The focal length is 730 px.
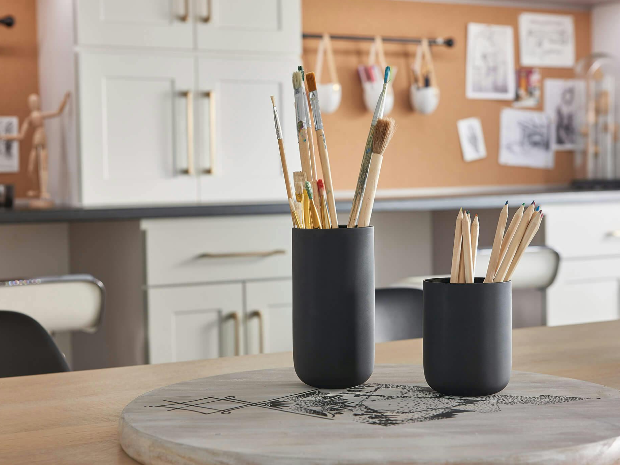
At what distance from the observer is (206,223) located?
2.17m

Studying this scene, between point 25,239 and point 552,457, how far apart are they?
2.44 metres

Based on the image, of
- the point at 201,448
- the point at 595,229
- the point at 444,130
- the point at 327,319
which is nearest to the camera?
the point at 201,448

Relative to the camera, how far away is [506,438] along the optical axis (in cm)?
53

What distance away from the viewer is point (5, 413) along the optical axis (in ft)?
2.28

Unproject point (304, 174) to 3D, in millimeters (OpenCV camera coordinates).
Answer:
(-5, -56, 716)

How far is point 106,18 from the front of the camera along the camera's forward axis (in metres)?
2.26

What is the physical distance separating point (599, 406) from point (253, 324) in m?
1.69

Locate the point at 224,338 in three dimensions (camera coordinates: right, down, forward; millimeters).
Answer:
(-259, 320, 2216)

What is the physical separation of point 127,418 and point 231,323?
5.37ft

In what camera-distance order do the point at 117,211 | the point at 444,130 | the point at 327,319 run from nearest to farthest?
the point at 327,319 < the point at 117,211 < the point at 444,130

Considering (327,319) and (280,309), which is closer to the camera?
(327,319)

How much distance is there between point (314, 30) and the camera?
2937 millimetres

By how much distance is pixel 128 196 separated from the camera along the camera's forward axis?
230 cm

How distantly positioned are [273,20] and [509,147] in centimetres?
136

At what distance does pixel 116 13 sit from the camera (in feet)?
7.43

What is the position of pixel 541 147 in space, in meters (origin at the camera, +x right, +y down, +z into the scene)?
(1.06, -0.39, 3.36)

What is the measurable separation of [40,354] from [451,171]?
2414 mm

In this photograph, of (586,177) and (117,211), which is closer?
(117,211)

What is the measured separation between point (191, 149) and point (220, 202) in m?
0.19

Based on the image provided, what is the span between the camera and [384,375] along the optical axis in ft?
2.47

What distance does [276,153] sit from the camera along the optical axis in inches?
97.9

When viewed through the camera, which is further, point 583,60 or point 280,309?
point 583,60
